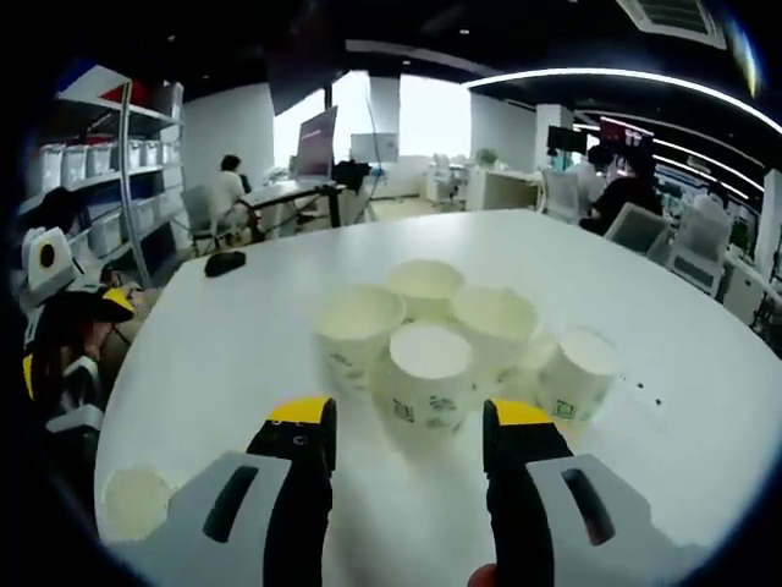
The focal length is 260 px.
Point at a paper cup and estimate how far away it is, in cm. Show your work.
Location: (424, 281)
Edges: (392, 290), (456, 290)
Span in the image = 456 − 392 = 64 px
Real span ≈ 5.6 cm
Distance = focal length × real span ÷ span in the image = 260 × 5.6 ÷ 64 = 22.8 cm
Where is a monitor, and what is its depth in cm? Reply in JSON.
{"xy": [315, 133], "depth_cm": 72.5}
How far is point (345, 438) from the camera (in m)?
0.175
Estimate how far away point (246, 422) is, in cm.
17.2
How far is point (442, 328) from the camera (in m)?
0.178
